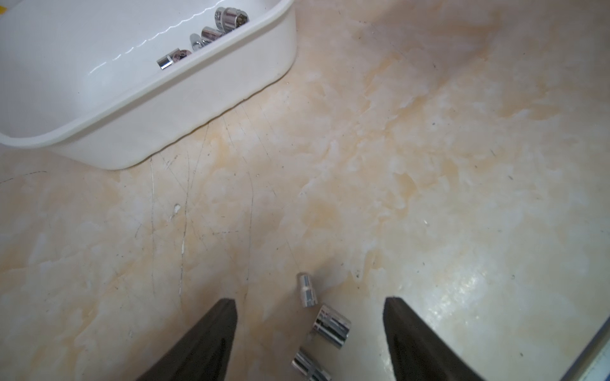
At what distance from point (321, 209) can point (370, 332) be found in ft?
0.279

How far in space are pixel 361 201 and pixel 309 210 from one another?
4.2 centimetres

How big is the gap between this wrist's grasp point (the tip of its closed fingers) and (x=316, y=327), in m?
0.053

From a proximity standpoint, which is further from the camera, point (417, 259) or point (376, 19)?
point (376, 19)

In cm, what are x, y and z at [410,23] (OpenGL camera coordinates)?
(11.0, 16.6, -23.0)

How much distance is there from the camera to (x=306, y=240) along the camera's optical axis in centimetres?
16.5

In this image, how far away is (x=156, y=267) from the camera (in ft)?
0.552

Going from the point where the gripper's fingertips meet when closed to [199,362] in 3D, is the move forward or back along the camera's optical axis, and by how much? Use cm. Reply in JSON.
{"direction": "back", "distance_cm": 2.7}

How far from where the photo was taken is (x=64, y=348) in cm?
15.5

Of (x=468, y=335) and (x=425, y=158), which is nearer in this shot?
(x=468, y=335)

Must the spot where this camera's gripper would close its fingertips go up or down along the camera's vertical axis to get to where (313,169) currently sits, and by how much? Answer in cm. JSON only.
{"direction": "up", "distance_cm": 6.6}

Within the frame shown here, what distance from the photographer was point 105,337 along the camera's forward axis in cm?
15.5

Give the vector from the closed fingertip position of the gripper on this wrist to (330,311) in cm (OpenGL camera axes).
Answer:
(1.4, -2.5, -4.5)

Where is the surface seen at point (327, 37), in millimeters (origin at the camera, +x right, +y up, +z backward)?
(21, 154, -233)

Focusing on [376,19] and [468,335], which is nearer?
[468,335]

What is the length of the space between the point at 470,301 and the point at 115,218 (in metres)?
0.282

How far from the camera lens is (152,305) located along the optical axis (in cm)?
15.9

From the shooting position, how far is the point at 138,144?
17.6cm

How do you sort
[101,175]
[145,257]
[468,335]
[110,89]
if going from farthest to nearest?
[110,89], [101,175], [145,257], [468,335]

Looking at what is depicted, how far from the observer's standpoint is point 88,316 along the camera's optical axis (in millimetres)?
161

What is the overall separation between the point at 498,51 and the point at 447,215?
17.1cm

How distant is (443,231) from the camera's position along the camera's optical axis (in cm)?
15.9

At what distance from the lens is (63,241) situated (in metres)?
0.182

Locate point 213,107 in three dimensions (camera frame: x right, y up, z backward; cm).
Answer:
(-8.4, 6.7, -18.9)

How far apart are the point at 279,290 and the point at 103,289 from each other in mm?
139

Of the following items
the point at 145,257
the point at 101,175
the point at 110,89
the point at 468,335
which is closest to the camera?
the point at 468,335

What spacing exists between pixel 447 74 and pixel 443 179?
4.08 inches
